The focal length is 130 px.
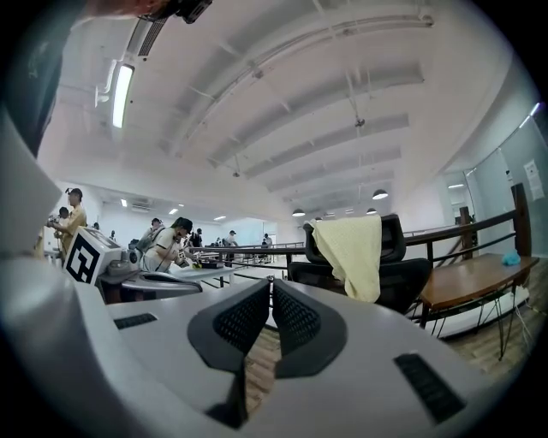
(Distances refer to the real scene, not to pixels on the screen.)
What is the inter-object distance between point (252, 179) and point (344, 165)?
11.473 ft

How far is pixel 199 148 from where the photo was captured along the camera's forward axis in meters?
3.090

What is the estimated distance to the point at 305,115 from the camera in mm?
2299

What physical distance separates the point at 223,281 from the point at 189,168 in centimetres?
360.1

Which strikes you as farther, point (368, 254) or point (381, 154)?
point (381, 154)

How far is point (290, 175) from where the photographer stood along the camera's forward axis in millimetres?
4991

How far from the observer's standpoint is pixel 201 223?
18.054ft

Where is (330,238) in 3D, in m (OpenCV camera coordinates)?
(0.134, 0.051, 0.292)

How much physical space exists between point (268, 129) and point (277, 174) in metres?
2.101

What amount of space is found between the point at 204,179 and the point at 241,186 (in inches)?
58.32

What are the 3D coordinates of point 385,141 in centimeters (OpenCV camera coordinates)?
(323.2, -217.3, 271.7)

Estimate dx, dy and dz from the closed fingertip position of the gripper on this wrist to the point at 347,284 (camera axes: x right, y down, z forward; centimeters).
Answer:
(16.9, 9.6, 13.7)

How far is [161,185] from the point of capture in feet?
10.135

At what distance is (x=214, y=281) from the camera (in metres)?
2.614

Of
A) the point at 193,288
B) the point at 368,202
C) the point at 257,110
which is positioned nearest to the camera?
the point at 193,288

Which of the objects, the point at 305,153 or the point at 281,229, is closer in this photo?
the point at 305,153

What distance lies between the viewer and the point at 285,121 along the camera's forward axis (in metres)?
2.518

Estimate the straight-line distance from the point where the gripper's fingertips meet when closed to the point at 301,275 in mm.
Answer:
439

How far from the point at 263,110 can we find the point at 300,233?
5.216 metres

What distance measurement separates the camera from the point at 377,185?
4439 millimetres

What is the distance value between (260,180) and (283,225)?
2.396 metres

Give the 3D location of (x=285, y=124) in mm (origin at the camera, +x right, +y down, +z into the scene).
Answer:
(272, -2090, 2559)

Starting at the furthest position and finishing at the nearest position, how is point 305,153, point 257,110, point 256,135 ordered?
1. point 305,153
2. point 256,135
3. point 257,110

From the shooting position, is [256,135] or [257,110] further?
[256,135]

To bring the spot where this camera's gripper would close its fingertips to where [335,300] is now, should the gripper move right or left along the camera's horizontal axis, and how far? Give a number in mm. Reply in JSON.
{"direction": "right", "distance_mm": 42}

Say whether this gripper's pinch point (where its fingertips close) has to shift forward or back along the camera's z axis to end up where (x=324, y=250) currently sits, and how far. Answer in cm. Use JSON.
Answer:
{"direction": "forward", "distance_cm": 19.8}

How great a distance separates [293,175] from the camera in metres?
4.959
